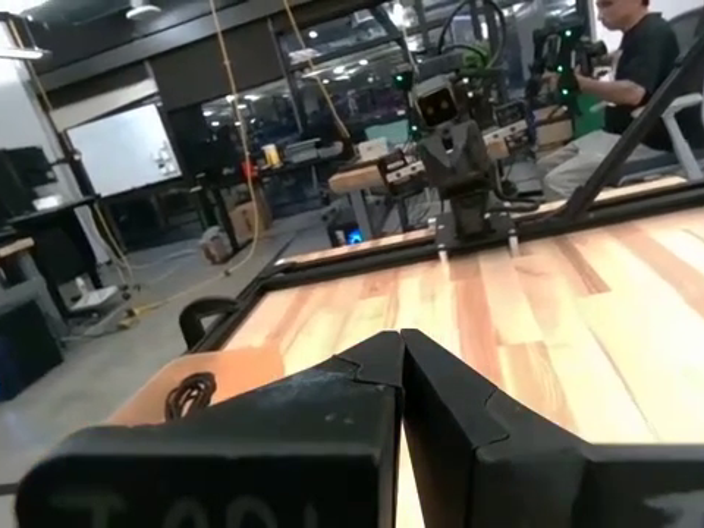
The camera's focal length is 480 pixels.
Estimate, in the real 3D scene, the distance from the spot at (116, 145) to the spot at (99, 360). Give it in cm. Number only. 222.5
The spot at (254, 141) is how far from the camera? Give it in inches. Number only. 185.4
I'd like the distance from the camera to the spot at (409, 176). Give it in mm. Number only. 595
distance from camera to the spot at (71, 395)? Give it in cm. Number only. 287.0
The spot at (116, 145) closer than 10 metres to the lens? Yes
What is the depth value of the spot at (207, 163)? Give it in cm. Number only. 473.2
